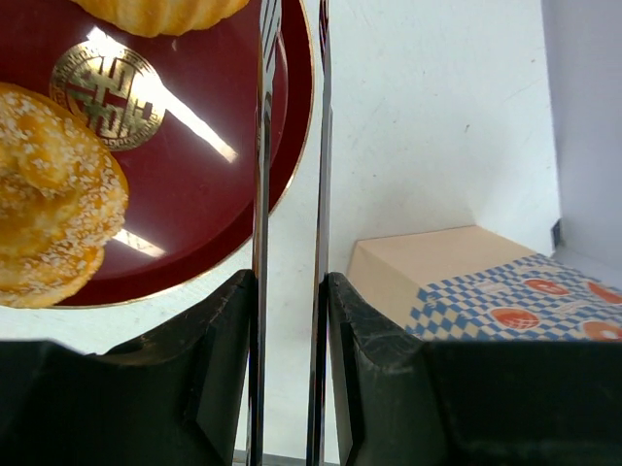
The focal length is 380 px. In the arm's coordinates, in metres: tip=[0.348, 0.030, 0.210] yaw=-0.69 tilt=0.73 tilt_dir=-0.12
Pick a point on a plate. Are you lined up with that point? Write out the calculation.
Plate: at (169, 101)
Spot straight below the gripper: (144, 159)
Error right in the image ≈ 0.025 m
Error up in the image ≈ 0.039 m
Image right, in the arm's axes = (cos(yaw), sin(yaw)) = (cos(-0.69), sin(-0.69)) = (0.771, -0.637)
Image up, in the arm's axes = (-sin(yaw), cos(yaw)) = (0.637, 0.771)
Move = error right × image right + error up × image up = 0.025 × (0.771, -0.637) + 0.039 × (0.637, 0.771) = (0.044, 0.014) m
Target = tip + move = (0.348, 0.030) + (0.044, 0.014) = (0.392, 0.044) m
Length of the move = √(0.044² + 0.014²) = 0.046 m
Lined up (within 0.02 m)? 0.046 ≥ 0.02, so no
